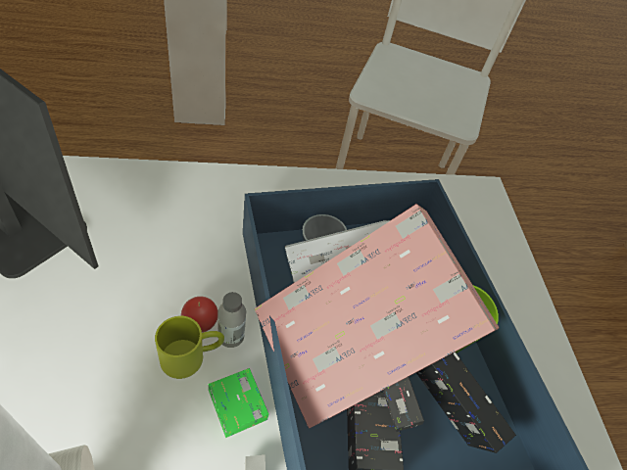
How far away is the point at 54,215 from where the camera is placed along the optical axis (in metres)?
0.774

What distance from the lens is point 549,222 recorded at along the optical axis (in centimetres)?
209.3

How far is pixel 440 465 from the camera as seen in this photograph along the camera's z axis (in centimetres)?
80.3

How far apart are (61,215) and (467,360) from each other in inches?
28.51

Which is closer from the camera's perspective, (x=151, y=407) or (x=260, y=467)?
(x=260, y=467)

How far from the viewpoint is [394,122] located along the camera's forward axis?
2.359 meters

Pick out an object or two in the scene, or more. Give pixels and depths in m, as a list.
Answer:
- bottle [231,319]: 0.809 m
- box [237,402]: 0.792 m

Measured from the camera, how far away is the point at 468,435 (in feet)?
2.611

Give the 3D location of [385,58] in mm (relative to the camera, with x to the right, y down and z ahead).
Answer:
(261, -640, 1838)

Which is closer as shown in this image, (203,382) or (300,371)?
(300,371)

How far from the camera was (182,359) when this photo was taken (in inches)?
30.69

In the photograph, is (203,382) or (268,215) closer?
(203,382)

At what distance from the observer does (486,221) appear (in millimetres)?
1156

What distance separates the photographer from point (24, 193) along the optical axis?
807 mm

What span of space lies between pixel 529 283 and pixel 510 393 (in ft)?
0.937

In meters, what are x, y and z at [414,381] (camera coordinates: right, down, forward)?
(0.177, 0.255, 0.885)

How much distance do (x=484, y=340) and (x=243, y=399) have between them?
0.445 metres

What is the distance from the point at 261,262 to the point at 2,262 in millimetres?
470
